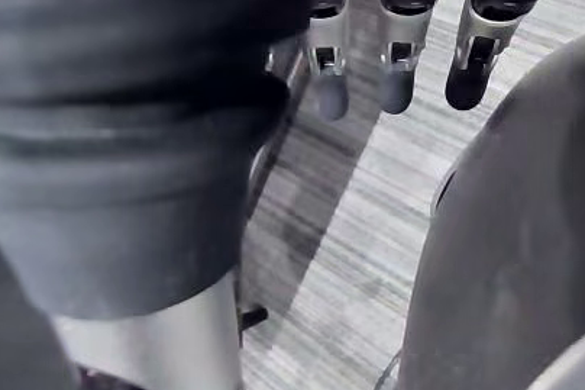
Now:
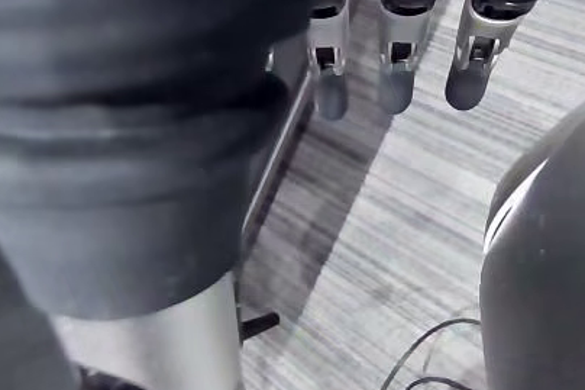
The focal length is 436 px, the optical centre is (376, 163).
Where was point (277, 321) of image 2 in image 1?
[265, 315]
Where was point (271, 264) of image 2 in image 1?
[258, 258]
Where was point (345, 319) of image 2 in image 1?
[334, 313]
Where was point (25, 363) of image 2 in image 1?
[5, 363]
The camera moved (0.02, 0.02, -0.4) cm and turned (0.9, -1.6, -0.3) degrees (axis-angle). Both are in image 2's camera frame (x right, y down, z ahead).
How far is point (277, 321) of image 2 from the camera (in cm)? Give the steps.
Match in image 1: (265, 315)
Lens distortion: small
Corrected for the turn = (265, 315) rotated by (-0.9, 1.6, 0.3) degrees = (276, 321)
Shift in x = 276 − 277 = -1 px, too small to triangulate
Depth by eye ≈ 76.0 cm
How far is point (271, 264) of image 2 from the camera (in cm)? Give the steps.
Match in image 1: (258, 258)
Lens distortion: small
Corrected for the turn = (258, 258) rotated by (-0.9, 1.6, 0.3) degrees = (270, 264)
Shift in x = 270 − 271 = -1 px, too small to triangulate
Depth by eye ≈ 77.2 cm
